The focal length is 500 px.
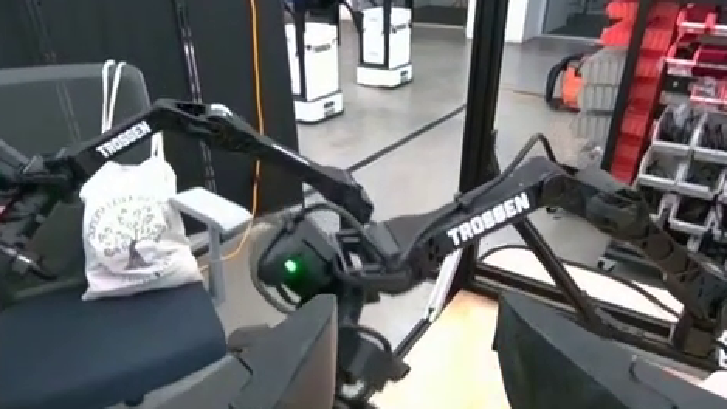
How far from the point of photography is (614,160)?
255.2 centimetres

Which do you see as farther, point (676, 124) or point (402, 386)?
point (676, 124)

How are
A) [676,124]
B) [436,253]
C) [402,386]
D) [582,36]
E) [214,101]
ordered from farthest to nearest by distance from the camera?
[582,36]
[214,101]
[676,124]
[402,386]
[436,253]

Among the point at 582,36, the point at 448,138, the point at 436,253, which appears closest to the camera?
the point at 436,253

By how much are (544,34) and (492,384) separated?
18.884 feet

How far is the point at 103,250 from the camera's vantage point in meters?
1.30

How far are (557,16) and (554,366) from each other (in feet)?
20.68

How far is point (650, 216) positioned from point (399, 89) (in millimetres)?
4730

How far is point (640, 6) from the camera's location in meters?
2.23

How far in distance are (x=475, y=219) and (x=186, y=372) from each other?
95.2cm

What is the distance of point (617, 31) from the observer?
7.972 ft

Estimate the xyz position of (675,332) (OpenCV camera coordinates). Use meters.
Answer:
(0.466, 0.191, 0.736)

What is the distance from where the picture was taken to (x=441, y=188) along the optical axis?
3.13 m

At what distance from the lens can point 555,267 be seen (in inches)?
30.61

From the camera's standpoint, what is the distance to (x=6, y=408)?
3.313ft

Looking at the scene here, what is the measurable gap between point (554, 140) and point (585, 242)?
54.30 inches

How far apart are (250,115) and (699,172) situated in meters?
2.04

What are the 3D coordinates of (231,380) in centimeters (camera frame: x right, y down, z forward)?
(-1.8, 2.4, 6.6)

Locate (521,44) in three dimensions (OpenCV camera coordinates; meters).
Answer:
(1.803, -1.821, 5.816)

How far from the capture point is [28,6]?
1.84 meters

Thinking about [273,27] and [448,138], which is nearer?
[273,27]

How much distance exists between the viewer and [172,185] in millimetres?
1360
